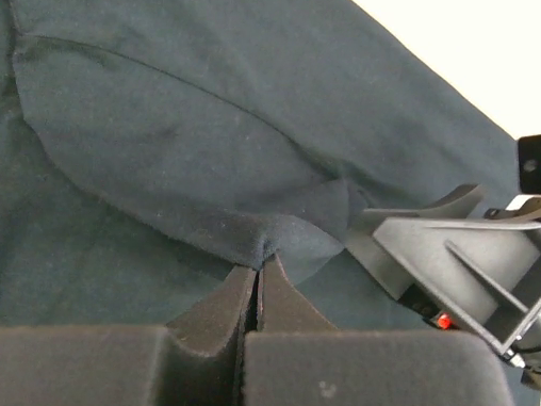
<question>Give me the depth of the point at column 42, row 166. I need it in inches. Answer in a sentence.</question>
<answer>The camera is separated from the point at column 42, row 166 by 7.9 in.</answer>
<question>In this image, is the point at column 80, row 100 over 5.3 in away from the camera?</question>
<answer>Yep.</answer>
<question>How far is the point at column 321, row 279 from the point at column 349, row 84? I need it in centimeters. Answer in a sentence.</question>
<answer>The point at column 349, row 84 lies at a distance from the point at column 321, row 279 of about 14.2 cm.</answer>
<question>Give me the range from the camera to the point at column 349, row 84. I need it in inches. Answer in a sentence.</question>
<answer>The point at column 349, row 84 is at a depth of 11.8 in.</answer>
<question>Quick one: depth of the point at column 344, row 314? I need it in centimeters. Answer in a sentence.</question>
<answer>The z-distance from the camera to the point at column 344, row 314 is 32.4 cm.</answer>
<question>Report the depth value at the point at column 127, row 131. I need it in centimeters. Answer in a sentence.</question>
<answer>Along the camera's viewing axis, the point at column 127, row 131 is 21.7 cm out.</answer>
